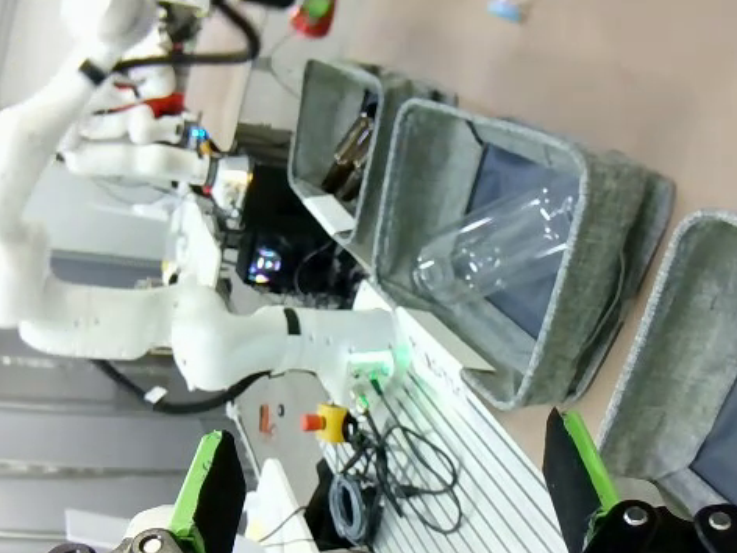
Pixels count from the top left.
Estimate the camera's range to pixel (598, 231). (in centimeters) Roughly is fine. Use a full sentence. Pixel (598, 231) lies at roughly 39 cm from the camera.
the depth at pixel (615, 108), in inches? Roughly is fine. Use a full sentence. Seen from the camera, pixel (615, 108) lies at a depth of 19 in.
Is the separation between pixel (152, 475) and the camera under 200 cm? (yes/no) No.
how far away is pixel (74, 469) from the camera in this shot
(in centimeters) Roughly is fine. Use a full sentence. In this image, the depth of pixel (74, 469) is roughly 328 cm.
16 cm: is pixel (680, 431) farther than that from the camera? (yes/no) Yes.
